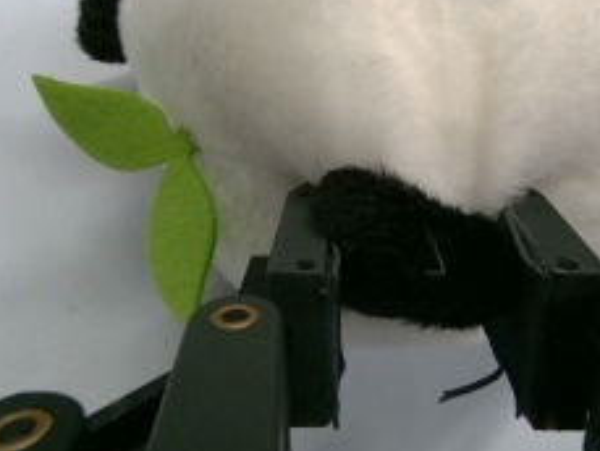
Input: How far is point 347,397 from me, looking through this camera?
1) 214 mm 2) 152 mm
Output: 2
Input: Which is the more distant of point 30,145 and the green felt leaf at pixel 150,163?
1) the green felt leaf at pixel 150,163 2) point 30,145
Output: 2
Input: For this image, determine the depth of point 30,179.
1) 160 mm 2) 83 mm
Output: 1
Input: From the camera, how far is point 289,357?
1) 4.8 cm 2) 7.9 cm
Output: 2
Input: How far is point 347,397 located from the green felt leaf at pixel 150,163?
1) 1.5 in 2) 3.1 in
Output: 2
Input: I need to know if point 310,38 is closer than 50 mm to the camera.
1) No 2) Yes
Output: 1
